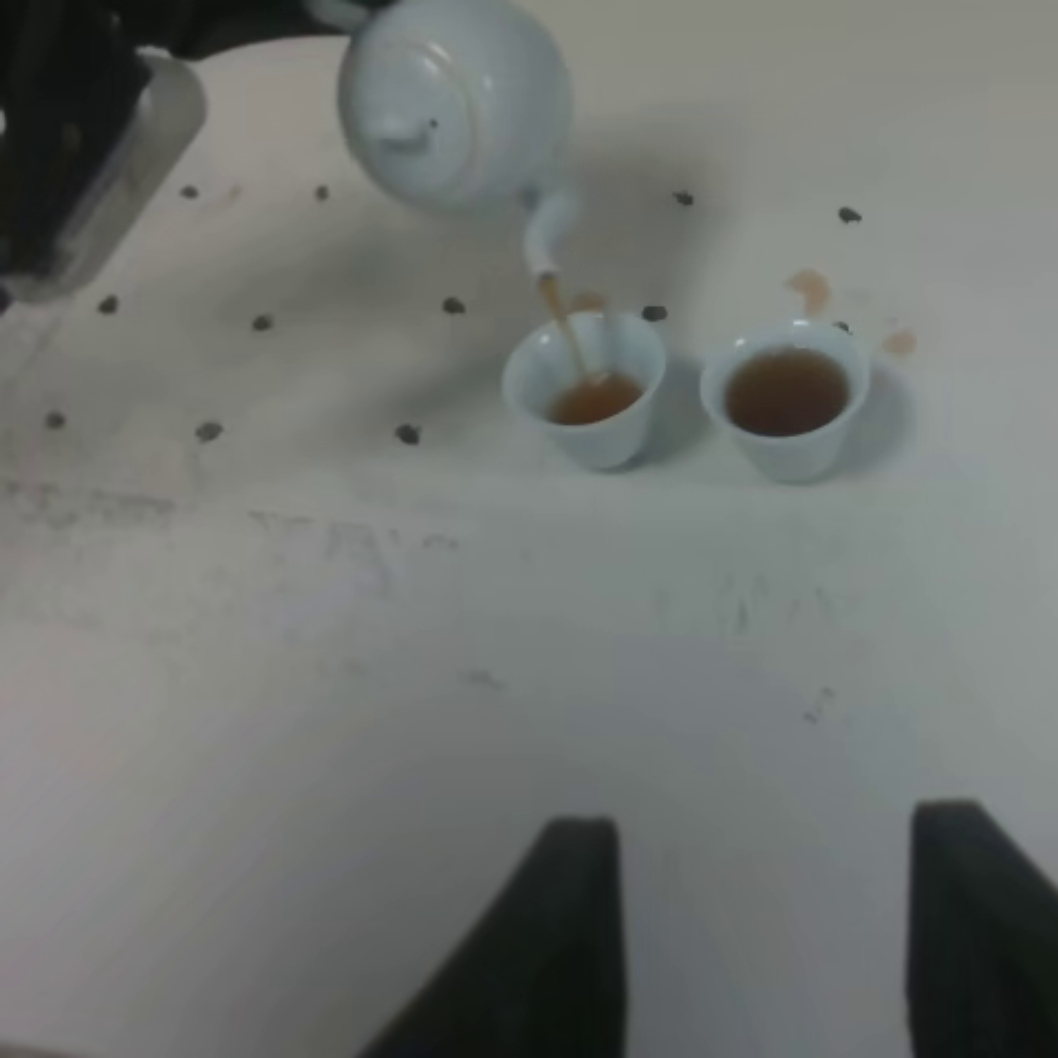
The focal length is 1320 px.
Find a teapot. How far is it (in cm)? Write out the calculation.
Location: (452, 87)
Opposite edges: (344, 138), (567, 138)
Span in pixels = 567 − 344 = 223 px
Actual span ≈ 6.7 cm
Distance from the camera = focal length × actual span ÷ span in pixels = 1320 × 6.7 ÷ 223 = 39.7 cm
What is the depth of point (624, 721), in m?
0.42
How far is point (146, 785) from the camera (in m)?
0.43
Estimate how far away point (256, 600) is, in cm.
47.7
